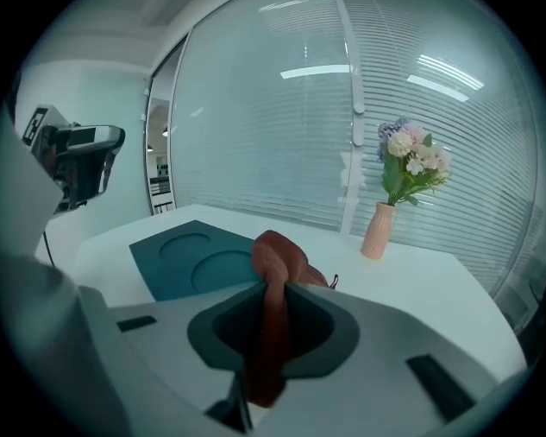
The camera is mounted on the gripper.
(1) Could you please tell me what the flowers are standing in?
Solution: The flowers are standing in a pinkish vase.
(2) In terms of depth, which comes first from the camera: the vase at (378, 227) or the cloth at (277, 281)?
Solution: Pretty sure it's the cloth.
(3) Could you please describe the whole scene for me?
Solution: A gripper is reaching over a white table and appears to be holding a reddish-brown item that looks soft. A dark teal mat with round outlines and some flowers also sit on the table. Behind it are glass panels with blinds, and another piece of robotic equipment is visible on the left.
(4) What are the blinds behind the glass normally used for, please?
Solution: Blocking light and giving privacy.
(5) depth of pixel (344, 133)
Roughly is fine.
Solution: Approximately 317 mm.
